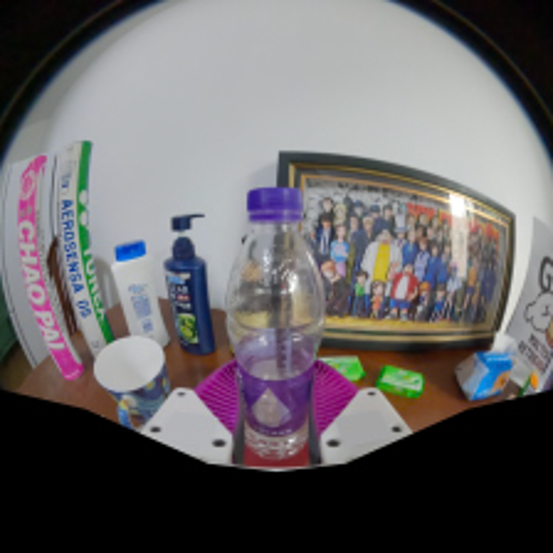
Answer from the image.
**Tell me if point (371, 250) is nearer to the camera than 0.71 metres. Answer yes or no.**
yes

**Tell me if point (198, 141) is nearer to the camera than 0.7 metres. Answer yes or no.**
yes

**Tell me if point (336, 124) is nearer to the camera than 0.2 metres. Answer yes or no.**
no

**Tell me if point (171, 183) is nearer to the camera than 0.3 metres. Answer yes or no.**
no

**Tell me if point (149, 411) is nearer to the camera than 0.09 metres. Answer yes or no.**
no

**Tell me if point (181, 169) is nearer to the camera than 0.19 metres. Answer yes or no.**
no

**How far from point (336, 124) is point (137, 383)?**
Just about 0.558 metres.

**Point (198, 141) and point (171, 183): distance?**
approx 0.119 metres

